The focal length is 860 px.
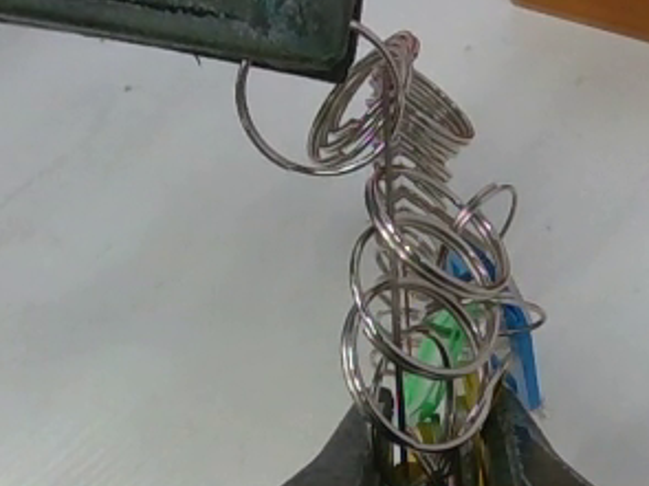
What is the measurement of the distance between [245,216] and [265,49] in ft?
0.613

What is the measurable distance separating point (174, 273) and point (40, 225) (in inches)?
2.20

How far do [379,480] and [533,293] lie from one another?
0.545 ft

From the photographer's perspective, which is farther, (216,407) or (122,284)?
(122,284)

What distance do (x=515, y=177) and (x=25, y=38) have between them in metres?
0.207

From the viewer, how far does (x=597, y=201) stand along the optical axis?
0.266 metres

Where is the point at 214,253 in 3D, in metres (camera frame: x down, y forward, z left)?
(0.004, 0.287, 0.035)

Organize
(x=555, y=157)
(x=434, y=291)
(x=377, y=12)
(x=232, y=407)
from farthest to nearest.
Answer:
(x=377, y=12)
(x=555, y=157)
(x=232, y=407)
(x=434, y=291)

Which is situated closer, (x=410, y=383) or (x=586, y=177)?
(x=410, y=383)

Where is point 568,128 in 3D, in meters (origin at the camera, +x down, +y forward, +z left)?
(-0.039, 0.284, -0.082)

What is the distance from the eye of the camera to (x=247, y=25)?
0.352ft

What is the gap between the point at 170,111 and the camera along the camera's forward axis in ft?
1.073

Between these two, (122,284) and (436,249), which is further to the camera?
(122,284)

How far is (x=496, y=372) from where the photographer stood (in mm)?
133

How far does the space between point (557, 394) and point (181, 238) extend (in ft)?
0.439

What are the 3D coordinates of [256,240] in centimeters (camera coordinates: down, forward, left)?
(0.0, 28.7, 2.1)

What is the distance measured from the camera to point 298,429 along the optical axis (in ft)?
0.811

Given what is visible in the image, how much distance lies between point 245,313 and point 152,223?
0.051 metres

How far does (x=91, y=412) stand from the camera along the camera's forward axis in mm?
266

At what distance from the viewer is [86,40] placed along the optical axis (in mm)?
357

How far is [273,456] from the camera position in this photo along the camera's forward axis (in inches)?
9.62

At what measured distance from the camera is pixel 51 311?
28.9 cm

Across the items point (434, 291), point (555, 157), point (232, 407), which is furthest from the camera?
point (555, 157)
